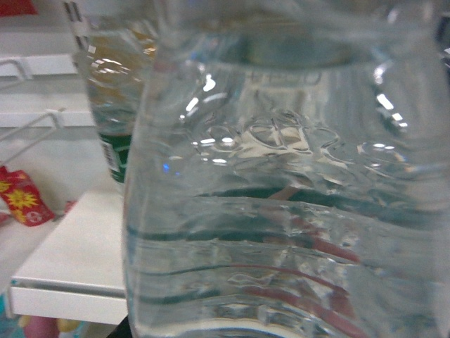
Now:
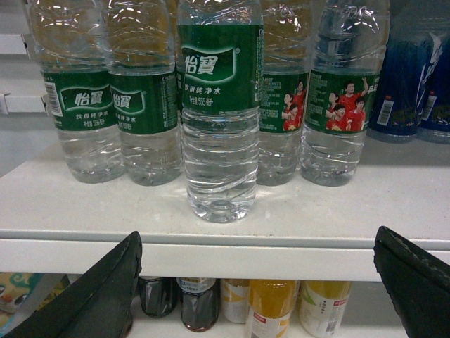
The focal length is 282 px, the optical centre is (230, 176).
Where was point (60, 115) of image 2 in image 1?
[117, 170]
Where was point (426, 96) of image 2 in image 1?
out of view
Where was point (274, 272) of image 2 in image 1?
out of view
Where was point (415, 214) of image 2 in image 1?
out of view
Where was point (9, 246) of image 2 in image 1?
[82, 301]
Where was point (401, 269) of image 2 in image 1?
on the gripper
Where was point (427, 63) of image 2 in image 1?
out of view
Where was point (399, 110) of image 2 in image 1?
out of view
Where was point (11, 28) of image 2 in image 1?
[62, 47]
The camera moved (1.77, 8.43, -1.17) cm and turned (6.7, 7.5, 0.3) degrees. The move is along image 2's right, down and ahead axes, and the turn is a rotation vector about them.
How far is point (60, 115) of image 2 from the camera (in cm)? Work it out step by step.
Match in image 1: (117, 170)
Lens distortion: small
Corrected for the turn = (117, 170) rotated by (-6.7, -7.5, -0.3) degrees = (71, 205)
Shift in y = 205 − 115 = 90 px
Pixels from centre = 205 − 176 = 29 px
Depth = (focal length × move down − pixels from centre × move ahead) / shift = (282 × 8.43 − 29 × (-1.17)) / 90 = (2377.26 − (-33.93)) / 90 = 2411.19 / 90 = 26.8 cm
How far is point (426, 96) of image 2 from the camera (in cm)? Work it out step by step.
Match in image 1: out of view, so can't triangulate
Depth ≈ 40.2 cm
